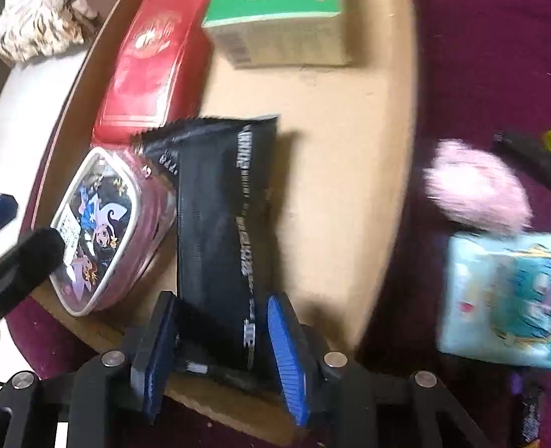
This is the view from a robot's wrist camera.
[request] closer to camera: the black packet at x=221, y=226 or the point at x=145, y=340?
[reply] Looks like the point at x=145, y=340.
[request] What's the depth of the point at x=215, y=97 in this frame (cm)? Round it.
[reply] Estimated at 16 centimeters.
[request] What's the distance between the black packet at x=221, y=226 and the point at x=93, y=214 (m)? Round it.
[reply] Straight line: 0.07 meters.
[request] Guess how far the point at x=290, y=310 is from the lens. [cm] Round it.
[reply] Close to 10 centimeters.
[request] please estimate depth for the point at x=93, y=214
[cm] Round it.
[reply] It's about 14 centimeters away.
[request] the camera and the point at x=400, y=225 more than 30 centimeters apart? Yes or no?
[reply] No.
